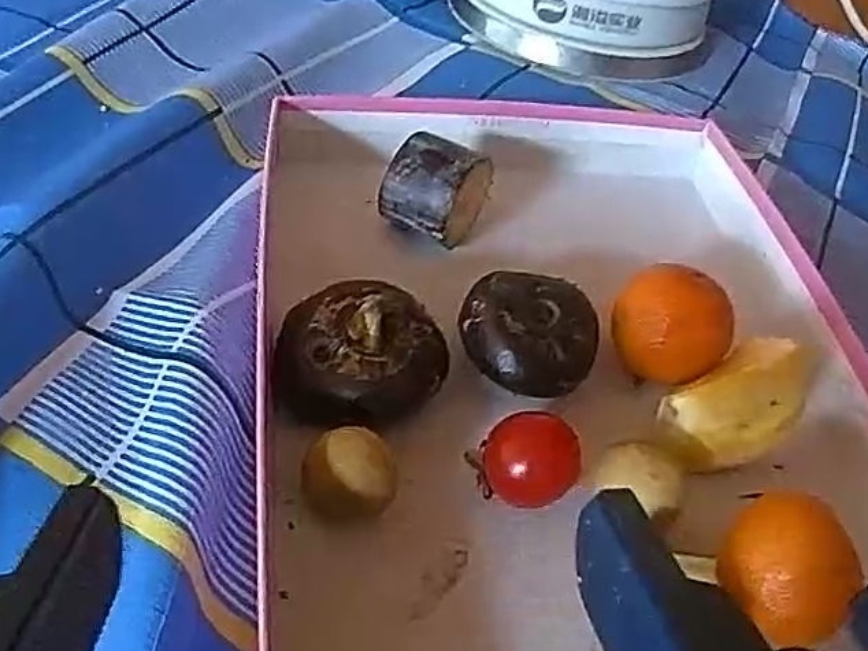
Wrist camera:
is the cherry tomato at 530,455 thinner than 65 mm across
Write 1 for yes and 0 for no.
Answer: 1
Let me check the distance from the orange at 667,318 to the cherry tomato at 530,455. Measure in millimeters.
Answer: 65 mm
